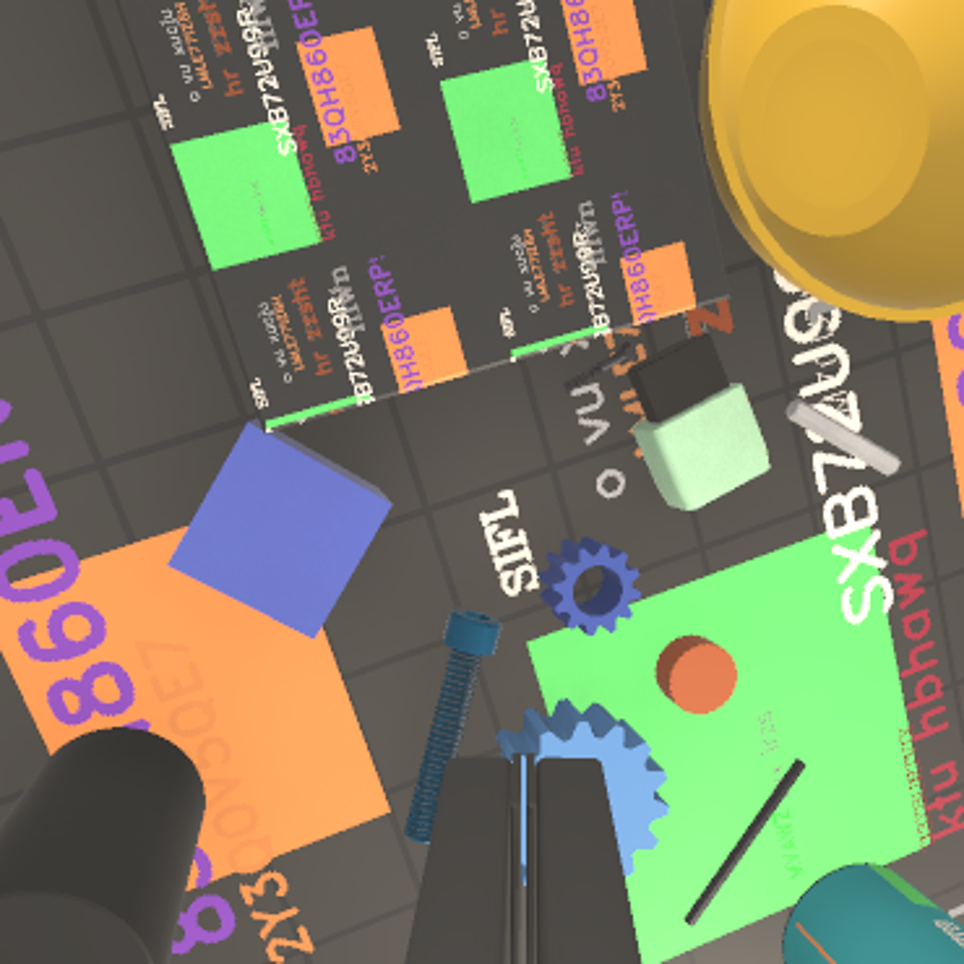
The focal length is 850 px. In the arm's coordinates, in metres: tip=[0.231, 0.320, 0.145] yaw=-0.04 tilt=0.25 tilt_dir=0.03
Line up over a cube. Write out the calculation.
Cube: pixel (282, 530)
Spot straight below the gripper: (411, 607)
Offset right in the picture ≈ -0.034 m
Offset up in the picture ≈ 0.030 m
Picture right, in the arm's axes = (cos(yaw), sin(yaw)) = (cos(-0.04), sin(-0.04)) = (0.999, -0.040)
Picture up, in the arm's axes = (-sin(yaw), cos(yaw)) = (0.040, 0.999)
Move = offset right * picture right + offset up * picture up = -0.034 * (0.999, -0.040) + 0.030 * (0.040, 0.999) = (-0.033, 0.031) m
New position = tip + move = (0.231, 0.320) + (-0.033, 0.031) = (0.198, 0.351) m
Distance to move = sqrt((-0.033)^2 + 0.031^2) = 0.045 m
Already lined up (within 0.02 m)? 0.045 >= 0.02, so no
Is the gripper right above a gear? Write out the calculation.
Gear: pixel (605, 595)
Spot straight below the gripper: (411, 607)
Offset right in the picture ≈ 0.057 m
Offset up in the picture ≈ 0.002 m
Picture right, in the arm's axes = (cos(yaw), sin(yaw)) = (cos(-0.04), sin(-0.04)) = (0.999, -0.040)
Picture up, in the arm's axes = (-sin(yaw), cos(yaw)) = (0.040, 0.999)
Move = offset right * picture right + offset up * picture up = 0.057 * (0.999, -0.040) + 0.002 * (0.040, 0.999) = (0.057, 0.000) m
New position = tip + move = (0.231, 0.320) + (0.057, 0.000) = (0.288, 0.320) m
Distance to move = sqrt(0.057^2 + 0.000^2) = 0.057 m
Lined up (within 0.02 m)? 0.057 >= 0.02, so no
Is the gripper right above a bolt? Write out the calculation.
Bolt: pixel (449, 712)
Spot straight below the gripper: (411, 607)
Offset right in the picture ≈ 0.009 m
Offset up in the picture ≈ -0.029 m
Picture right, in the arm's axes = (cos(yaw), sin(yaw)) = (cos(-0.04), sin(-0.04)) = (0.999, -0.040)
Picture up, in the arm's axes = (-sin(yaw), cos(yaw)) = (0.040, 0.999)
Move = offset right * picture right + offset up * picture up = 0.009 * (0.999, -0.040) + (-0.029) * (0.040, 0.999) = (0.008, -0.029) m
New position = tip + move = (0.231, 0.320) + (0.008, -0.029) = (0.239, 0.291) m
Distance to move = sqrt(0.008^2 + (-0.029)^2) = 0.030 m
Lined up (within 0.02 m)? 0.030 >= 0.02, so no
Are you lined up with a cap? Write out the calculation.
Cap: pixel (696, 673)
Spot straight below the gripper: (411, 607)
Offset right in the picture ≈ 0.086 m
Offset up in the picture ≈ -0.023 m
Picture right, in the arm's axes = (cos(yaw), sin(yaw)) = (cos(-0.04), sin(-0.04)) = (0.999, -0.040)
Picture up, in the arm's axes = (-sin(yaw), cos(yaw)) = (0.040, 0.999)
Move = offset right * picture right + offset up * picture up = 0.086 * (0.999, -0.040) + (-0.023) * (0.040, 0.999) = (0.085, -0.026) m
New position = tip + move = (0.231, 0.320) + (0.085, -0.026) = (0.316, 0.294) m
Distance to move = sqrt(0.085^2 + (-0.026)^2) = 0.089 m
Lined up (within 0.02 m)? 0.089 >= 0.02, so no
